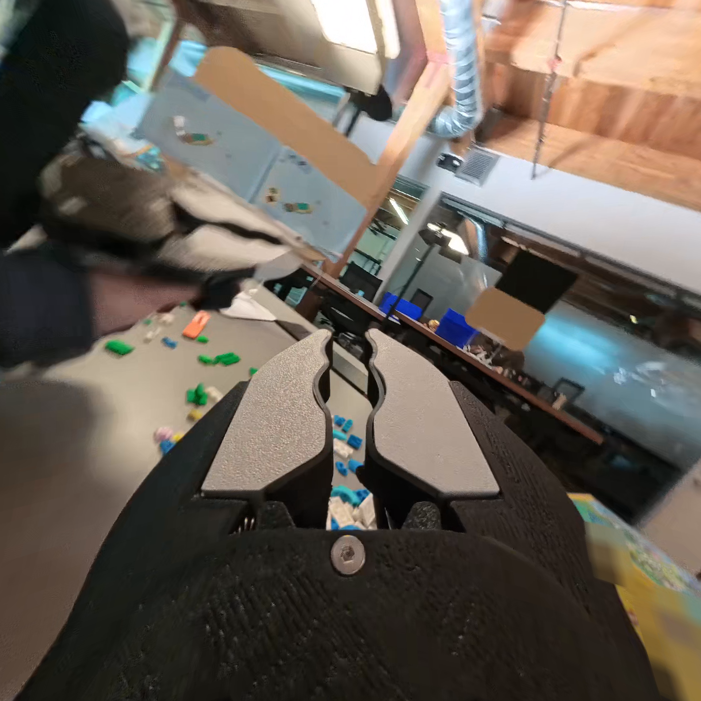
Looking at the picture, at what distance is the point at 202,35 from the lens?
4.842 m

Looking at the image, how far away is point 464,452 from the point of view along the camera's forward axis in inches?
2.79

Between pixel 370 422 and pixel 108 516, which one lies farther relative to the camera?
pixel 108 516

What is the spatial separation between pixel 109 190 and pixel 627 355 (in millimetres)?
4171

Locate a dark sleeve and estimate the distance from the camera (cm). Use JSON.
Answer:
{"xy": [45, 303], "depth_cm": 14.5}

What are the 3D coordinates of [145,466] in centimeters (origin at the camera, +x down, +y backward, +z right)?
(7.1, -18.1, -12.6)

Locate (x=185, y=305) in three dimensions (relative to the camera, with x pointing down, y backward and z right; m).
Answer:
(-0.065, -0.428, -0.240)

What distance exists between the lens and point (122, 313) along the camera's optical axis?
0.169 meters

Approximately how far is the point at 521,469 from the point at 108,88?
190mm

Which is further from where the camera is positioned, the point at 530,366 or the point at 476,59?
the point at 530,366

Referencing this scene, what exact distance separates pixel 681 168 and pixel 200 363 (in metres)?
4.513

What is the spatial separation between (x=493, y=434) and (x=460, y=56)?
10.436ft

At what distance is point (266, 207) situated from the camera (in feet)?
1.723

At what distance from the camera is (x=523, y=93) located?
3.146 m

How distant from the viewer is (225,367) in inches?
13.33

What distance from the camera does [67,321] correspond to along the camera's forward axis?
0.498 feet

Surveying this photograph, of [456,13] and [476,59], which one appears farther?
[476,59]

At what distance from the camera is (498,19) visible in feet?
8.105
